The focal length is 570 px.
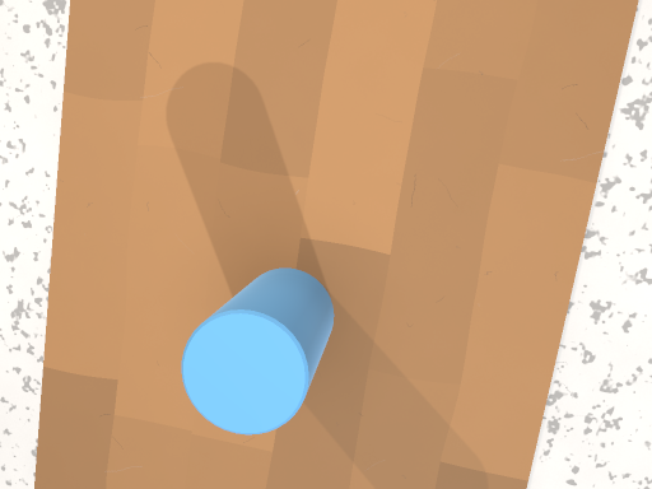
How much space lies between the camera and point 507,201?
232 mm

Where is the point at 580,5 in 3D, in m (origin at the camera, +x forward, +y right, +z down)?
(0.218, 0.097, -0.091)

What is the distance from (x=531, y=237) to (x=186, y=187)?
0.147 metres

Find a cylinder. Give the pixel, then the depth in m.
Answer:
(259, 352), 0.179 m

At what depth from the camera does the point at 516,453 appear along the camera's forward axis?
9.73 inches

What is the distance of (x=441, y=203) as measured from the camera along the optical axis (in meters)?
0.236

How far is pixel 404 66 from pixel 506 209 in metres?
0.071

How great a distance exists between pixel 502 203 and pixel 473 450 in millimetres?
108

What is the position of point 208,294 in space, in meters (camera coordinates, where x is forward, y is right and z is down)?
(0.254, -0.052, 0.022)

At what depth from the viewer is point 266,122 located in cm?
24.0

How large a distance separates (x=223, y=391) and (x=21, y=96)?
0.168 metres

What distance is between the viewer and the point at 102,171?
0.252m

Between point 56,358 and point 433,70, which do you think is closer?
point 433,70

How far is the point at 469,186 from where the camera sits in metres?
0.233

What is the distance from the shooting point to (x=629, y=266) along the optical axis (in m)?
0.231

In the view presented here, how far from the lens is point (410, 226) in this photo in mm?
239

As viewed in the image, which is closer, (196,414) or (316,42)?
(316,42)
